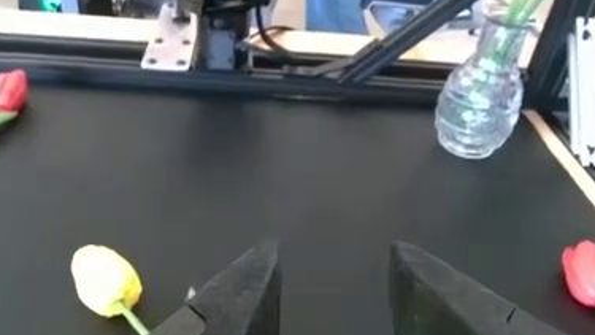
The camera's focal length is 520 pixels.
**Question:** At what distance from the camera does point <81, 48> appear?
**Answer:** 565 mm

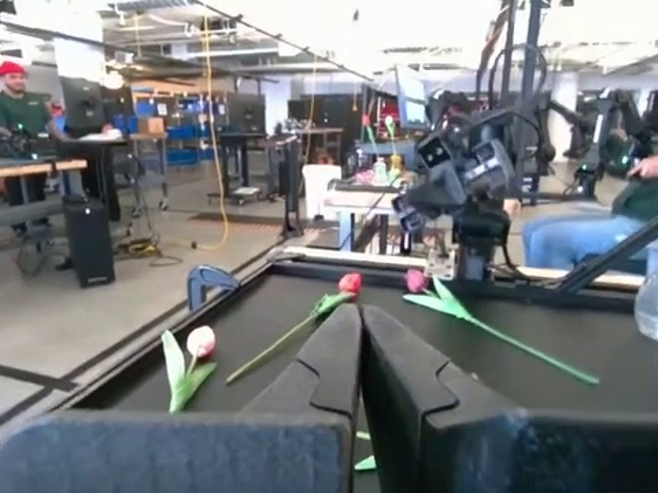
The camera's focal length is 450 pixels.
**Question:** At what distance from the camera does point <169, 118> appear?
**Answer:** 5339 mm

